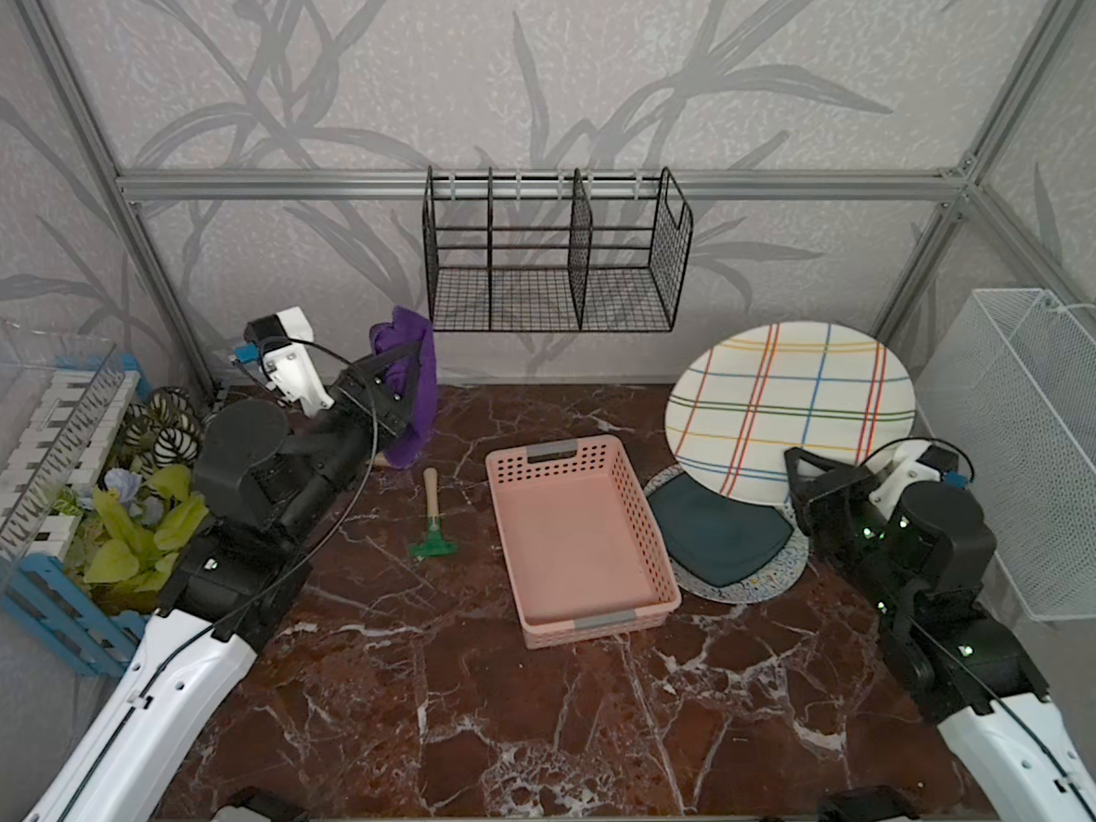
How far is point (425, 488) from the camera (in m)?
1.067
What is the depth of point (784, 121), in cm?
91.9
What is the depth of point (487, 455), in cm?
102.3
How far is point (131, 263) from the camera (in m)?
1.028
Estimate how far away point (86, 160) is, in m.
0.908
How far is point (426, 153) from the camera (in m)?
0.950
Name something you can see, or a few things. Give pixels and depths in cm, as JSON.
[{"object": "pink plastic basket", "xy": [581, 532], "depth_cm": 102.2}]
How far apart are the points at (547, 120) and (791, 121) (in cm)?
32.8
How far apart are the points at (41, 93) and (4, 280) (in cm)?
25.1
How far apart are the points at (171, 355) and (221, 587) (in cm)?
80.6
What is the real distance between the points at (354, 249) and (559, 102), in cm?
37.7
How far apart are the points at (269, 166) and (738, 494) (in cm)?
76.3
